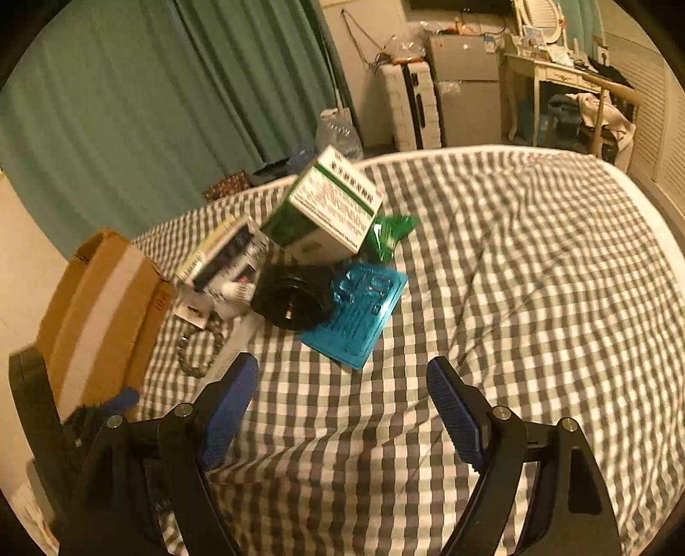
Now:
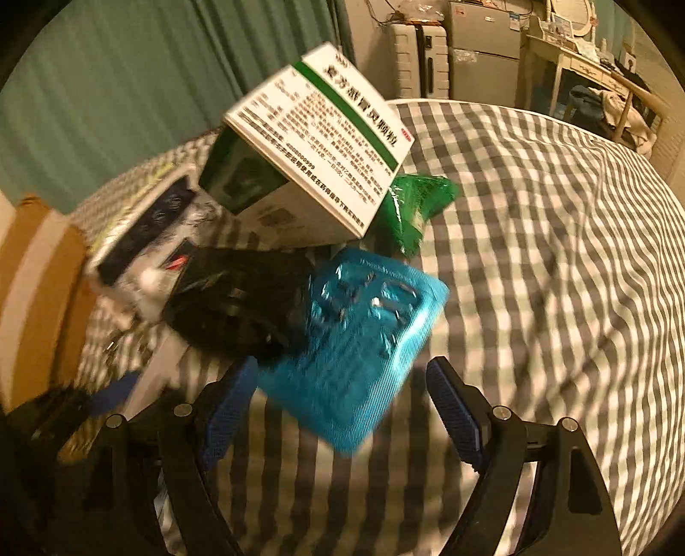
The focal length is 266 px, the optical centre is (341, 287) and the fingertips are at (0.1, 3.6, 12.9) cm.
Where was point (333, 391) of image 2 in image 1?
[348, 335]
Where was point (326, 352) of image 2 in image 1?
[343, 315]
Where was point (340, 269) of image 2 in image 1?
[348, 273]
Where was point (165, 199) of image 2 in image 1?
[236, 239]
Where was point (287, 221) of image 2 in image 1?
[316, 249]
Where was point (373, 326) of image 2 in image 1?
[368, 299]
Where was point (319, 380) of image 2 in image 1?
[340, 330]
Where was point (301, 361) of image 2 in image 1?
[330, 322]
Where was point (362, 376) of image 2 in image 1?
[363, 324]
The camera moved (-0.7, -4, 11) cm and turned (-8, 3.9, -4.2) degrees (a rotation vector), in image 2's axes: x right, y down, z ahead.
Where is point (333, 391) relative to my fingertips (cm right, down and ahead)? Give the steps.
Same point in image 1: (348, 335)
Lens distortion: small
Without the rotation = (348, 335) rotated by (8, -3.9, 4.2) degrees = (328, 297)
Parallax in y = 297 - 391 = -94 px
Pixels from centre = 297 - 287 = 10 px
Depth = (focal length * move down - pixels from centre * move ahead) / parallax = (266 * (-4) - 10 * 11) / (-94) = (-1064 - 110) / (-94) = -1174 / (-94) = 12.5 cm
Right of the camera ~ -0.4 cm
Down from the camera ~ 5.1 cm
From the fingertips = (right, down, depth) - fingertips = (-0.4, 5.1, 12.5) - (0.1, 3.6, 12.9) = (-0.5, 1.5, -0.4) cm
Would closing now pinch that exact spot? maybe
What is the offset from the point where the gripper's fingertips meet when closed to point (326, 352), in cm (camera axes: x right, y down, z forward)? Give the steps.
Same point in image 1: (343, 315)
Lens distortion: small
Without the rotation = (343, 315) rotated by (8, -3.9, 4.2) degrees = (324, 277)
Parallax in y = 277 - 352 = -75 px
Pixels from centre = 277 - 287 = -10 px
Depth = (focal length * move down - pixels from centre * move ahead) / parallax = (266 * (-4) - (-10) * 11) / (-75) = (-1064 - (-110)) / (-75) = -954 / (-75) = 12.7 cm
Right of the camera = (x - centre x) * depth / focal length = (326 - 341) * 12.7 / 266 = -0.7 cm
Down from the camera = (y - centre y) * depth / focal length = (352 - 287) * 12.7 / 266 = 3.1 cm
From the fingertips = (right, down, depth) - fingertips = (-0.7, 3.1, 12.7) - (0.1, 3.6, 12.9) = (-0.8, -0.5, -0.2) cm
Would closing now pinch that exact spot? yes
